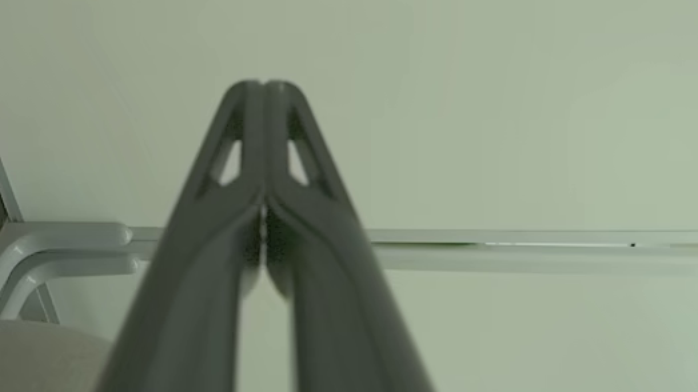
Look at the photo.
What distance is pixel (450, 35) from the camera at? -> 28.4 inches
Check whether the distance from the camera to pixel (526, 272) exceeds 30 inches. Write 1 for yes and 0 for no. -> 1
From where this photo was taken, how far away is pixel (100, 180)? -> 33.9 inches
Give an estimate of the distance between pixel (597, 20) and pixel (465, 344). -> 22.7 inches
